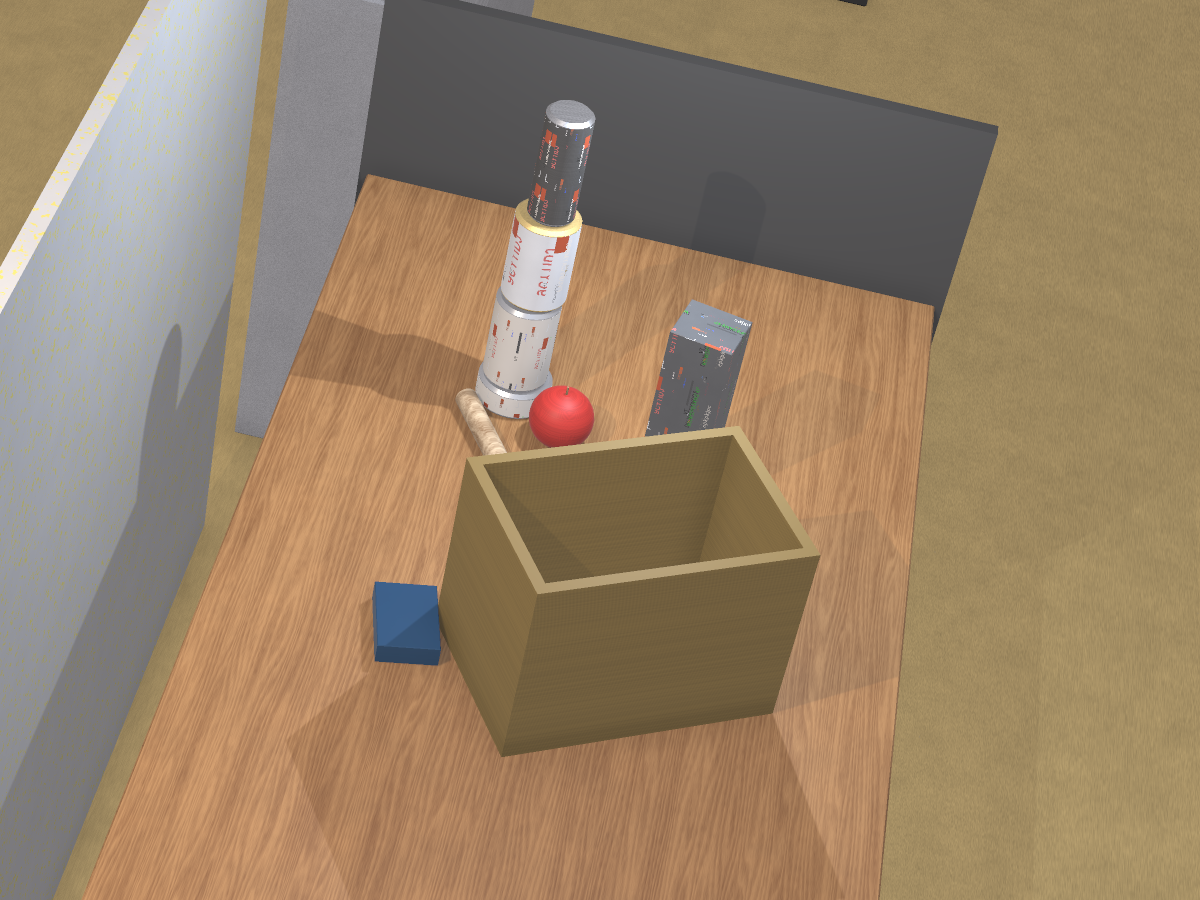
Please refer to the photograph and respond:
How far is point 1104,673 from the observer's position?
13.301ft

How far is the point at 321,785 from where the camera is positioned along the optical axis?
2729 millimetres

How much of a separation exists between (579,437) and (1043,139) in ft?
7.331

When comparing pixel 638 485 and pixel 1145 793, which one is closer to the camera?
pixel 638 485

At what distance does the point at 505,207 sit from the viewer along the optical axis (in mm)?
3533

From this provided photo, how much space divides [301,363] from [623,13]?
216.9cm

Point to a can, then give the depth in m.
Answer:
(560, 163), 3.012 m

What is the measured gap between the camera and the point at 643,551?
296.8cm

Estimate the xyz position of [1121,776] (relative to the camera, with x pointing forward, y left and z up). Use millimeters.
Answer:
(3895, -715, -448)

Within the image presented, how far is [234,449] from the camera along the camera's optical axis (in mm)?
4093

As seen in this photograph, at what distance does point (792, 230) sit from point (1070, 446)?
1115 millimetres

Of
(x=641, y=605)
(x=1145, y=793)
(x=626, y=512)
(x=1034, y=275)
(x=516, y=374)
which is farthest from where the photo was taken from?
(x=1034, y=275)

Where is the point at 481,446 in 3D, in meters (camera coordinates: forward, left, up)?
(3.141, 0.131, 0.004)

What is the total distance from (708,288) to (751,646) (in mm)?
755

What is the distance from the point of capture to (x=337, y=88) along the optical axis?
373.6 cm

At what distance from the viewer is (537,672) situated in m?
2.737

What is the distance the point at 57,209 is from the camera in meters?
2.526

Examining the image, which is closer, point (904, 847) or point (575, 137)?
point (575, 137)
